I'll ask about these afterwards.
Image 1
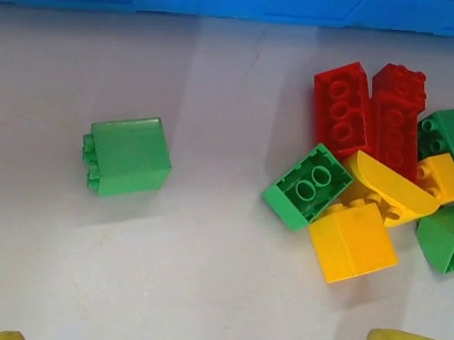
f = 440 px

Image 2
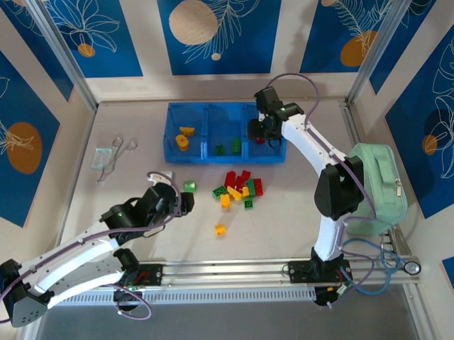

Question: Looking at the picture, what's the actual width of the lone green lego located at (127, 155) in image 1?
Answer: 1.8 in.

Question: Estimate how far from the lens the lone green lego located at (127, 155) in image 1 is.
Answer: 9.1 in.

